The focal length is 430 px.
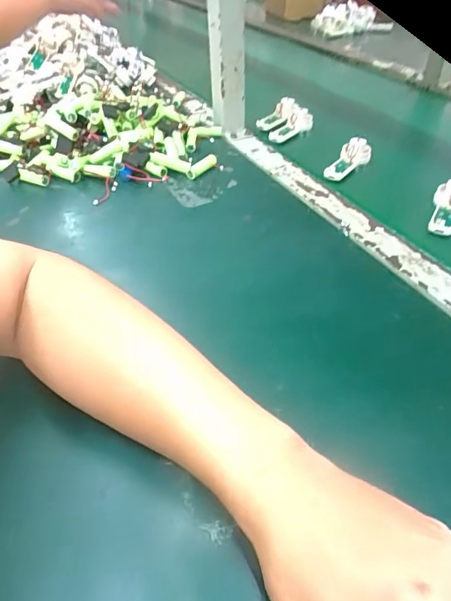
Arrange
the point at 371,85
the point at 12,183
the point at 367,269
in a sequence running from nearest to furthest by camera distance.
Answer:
the point at 367,269
the point at 12,183
the point at 371,85

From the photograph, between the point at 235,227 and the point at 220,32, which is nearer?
the point at 235,227

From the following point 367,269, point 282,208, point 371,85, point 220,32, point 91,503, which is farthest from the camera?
point 371,85

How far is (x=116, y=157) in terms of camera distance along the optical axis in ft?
1.838

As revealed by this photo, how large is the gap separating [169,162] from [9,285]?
33.2 cm

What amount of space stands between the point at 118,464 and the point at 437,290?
0.307 metres

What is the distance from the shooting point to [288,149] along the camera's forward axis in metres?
0.660

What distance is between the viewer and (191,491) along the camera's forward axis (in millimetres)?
263

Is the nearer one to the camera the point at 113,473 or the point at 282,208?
the point at 113,473

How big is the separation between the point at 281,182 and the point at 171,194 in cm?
14.0

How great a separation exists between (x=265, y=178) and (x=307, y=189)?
0.186 feet

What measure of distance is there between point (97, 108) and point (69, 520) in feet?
1.759

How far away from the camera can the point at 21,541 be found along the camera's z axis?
0.251m

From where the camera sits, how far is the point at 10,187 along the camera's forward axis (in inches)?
22.21

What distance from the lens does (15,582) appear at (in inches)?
9.35

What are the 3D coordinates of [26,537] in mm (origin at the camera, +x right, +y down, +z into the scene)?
(-117, 140, 252)

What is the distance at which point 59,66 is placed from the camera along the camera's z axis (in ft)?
2.593

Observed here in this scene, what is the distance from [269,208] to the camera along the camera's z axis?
508 mm

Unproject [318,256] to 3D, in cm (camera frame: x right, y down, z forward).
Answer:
(10.1, -4.8, 46.6)

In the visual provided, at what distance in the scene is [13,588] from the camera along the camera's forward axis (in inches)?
9.27

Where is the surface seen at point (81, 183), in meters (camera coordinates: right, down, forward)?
(-0.184, -0.150, 0.547)

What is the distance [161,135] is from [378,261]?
1.207 feet
